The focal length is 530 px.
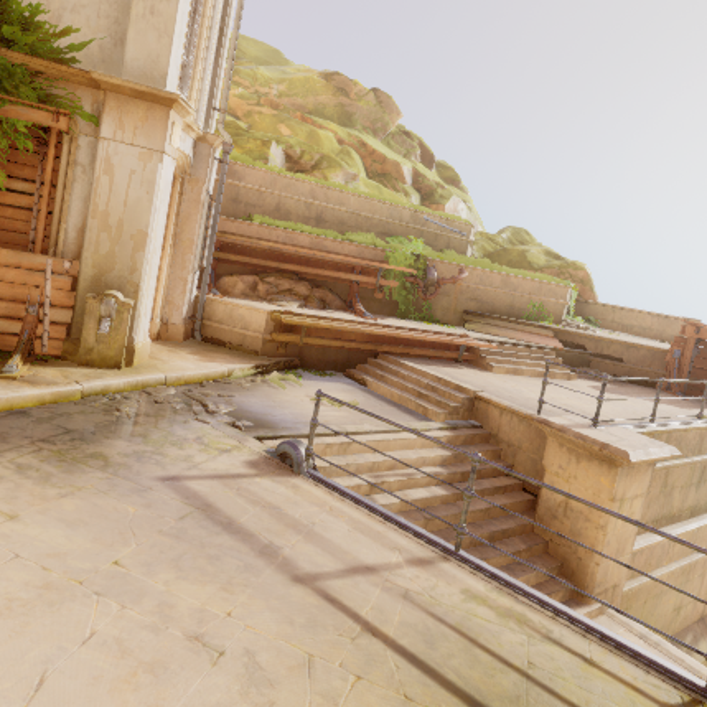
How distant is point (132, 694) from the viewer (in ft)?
10.2

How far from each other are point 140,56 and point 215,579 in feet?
25.7

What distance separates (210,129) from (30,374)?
6.43 m

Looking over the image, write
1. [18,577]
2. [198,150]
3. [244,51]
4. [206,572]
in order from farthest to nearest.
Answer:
[244,51] > [198,150] > [206,572] > [18,577]

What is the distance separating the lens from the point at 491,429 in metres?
10.2

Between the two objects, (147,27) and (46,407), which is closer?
(46,407)

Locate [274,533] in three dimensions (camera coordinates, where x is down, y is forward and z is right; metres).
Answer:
(1.62, 5.05, -0.73)

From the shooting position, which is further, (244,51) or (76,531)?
(244,51)

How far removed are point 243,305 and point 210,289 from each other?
156 centimetres

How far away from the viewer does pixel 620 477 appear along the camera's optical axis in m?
7.97

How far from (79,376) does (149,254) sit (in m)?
2.23

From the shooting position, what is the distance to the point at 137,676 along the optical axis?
10.6 ft

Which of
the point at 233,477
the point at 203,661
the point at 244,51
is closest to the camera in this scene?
the point at 203,661

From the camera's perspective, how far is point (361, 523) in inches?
219

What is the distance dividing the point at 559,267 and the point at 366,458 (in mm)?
17132

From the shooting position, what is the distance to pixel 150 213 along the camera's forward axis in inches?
332

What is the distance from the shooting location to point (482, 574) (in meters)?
5.06

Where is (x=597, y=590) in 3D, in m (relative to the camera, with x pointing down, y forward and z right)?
(3.48, 8.34, 3.63)

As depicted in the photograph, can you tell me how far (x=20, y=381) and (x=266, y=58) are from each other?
2753cm

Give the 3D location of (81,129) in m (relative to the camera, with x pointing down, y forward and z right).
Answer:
(-3.54, 7.89, -4.27)

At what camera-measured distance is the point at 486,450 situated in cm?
972

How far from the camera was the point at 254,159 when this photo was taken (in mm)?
17739

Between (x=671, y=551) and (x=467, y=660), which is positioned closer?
(x=467, y=660)
